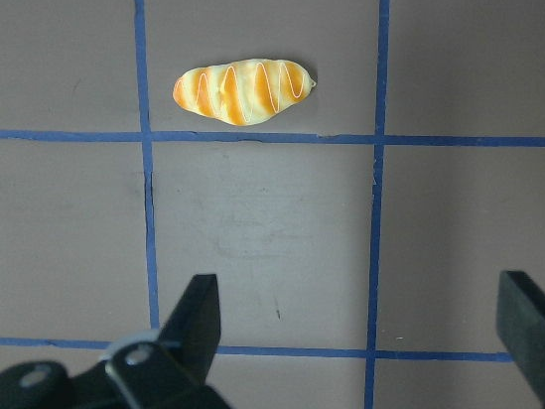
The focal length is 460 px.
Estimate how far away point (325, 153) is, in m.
0.479
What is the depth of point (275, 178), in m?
0.485
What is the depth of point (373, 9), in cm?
45.2
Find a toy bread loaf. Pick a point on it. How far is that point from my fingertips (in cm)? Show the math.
Where the fingertips would meet: pixel (359, 281), depth ≈ 15.9 cm
Toy bread loaf: pixel (241, 93), depth ≈ 43.2 cm
Forward = object depth - fingertip depth = 43.2 - 15.9 = 27.3 cm
Right of the fingertips ≈ -9.0 cm
Down from the fingertips ≈ -10.9 cm
Total distance = √(forward² + right² + down²) = √(27.3² + (-9.0)² + (-10.9)²) = 30.7 cm
